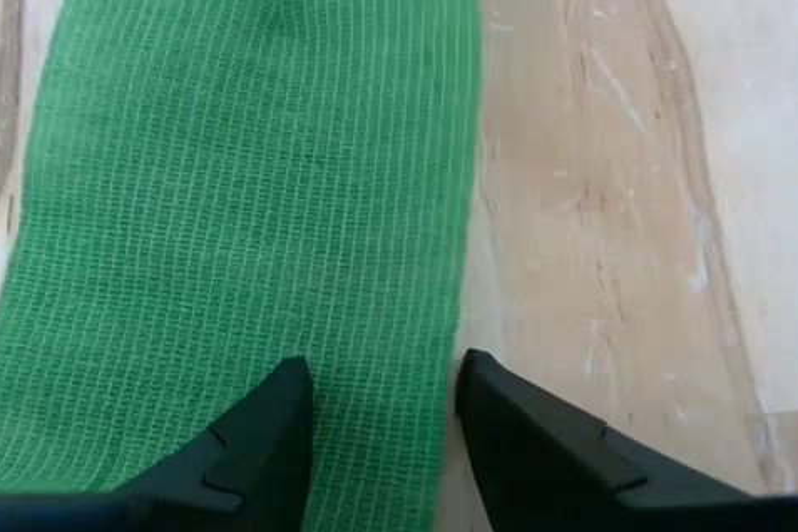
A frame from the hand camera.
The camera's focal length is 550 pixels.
| the cloth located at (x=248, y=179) up/down offset (gripper frame) (cm; use signs: + is up) | 4 |
| left or right from the jaws to the cloth | left |
| the cloth forward offset from the fingertips along the approach axis (cm) | 3 |
